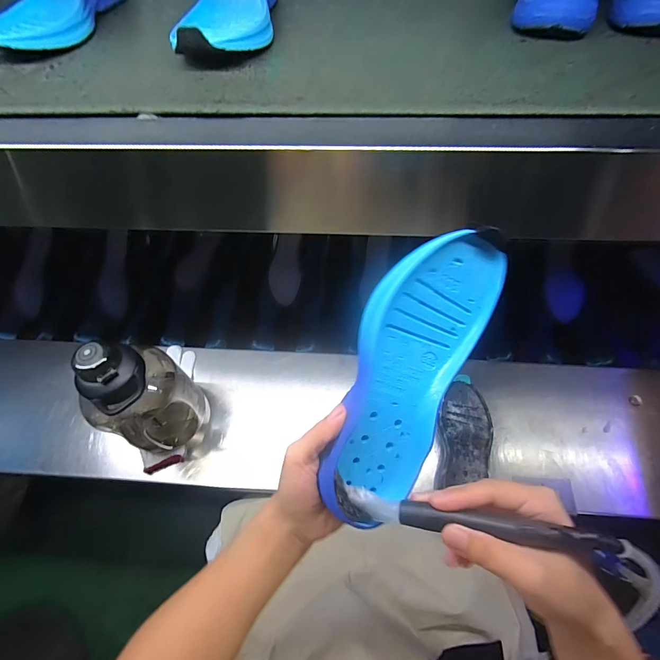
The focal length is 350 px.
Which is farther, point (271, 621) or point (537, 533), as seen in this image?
point (271, 621)

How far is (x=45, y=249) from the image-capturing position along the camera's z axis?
0.75m

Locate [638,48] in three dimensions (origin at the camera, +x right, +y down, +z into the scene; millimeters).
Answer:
(307, -280, 350)

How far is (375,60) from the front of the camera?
1.171 ft

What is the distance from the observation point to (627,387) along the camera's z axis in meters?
0.60

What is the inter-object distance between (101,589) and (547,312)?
4.350 ft

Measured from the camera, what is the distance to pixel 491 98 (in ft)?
1.03

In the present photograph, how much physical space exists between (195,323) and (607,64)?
2.358ft

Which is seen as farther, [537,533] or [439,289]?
[439,289]

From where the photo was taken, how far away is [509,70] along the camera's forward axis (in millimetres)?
337

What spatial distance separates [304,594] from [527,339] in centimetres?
60.7

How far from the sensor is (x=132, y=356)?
0.44 meters

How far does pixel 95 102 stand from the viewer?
338mm

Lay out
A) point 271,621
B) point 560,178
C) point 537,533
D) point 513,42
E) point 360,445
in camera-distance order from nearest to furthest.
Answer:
point 537,533 < point 360,445 < point 513,42 < point 271,621 < point 560,178

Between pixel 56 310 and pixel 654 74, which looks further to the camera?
pixel 56 310

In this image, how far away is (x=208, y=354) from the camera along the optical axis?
0.64m

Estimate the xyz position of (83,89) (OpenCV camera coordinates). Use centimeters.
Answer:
(-24.5, -24.0, 35.0)

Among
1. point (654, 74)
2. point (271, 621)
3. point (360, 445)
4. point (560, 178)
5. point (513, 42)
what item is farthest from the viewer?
point (560, 178)

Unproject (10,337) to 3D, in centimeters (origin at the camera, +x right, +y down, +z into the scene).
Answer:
(-64.9, 1.6, 71.4)

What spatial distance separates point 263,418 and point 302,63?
0.50 meters

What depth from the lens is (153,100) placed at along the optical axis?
0.33m

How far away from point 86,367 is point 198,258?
0.41 meters

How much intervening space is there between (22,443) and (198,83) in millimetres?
604
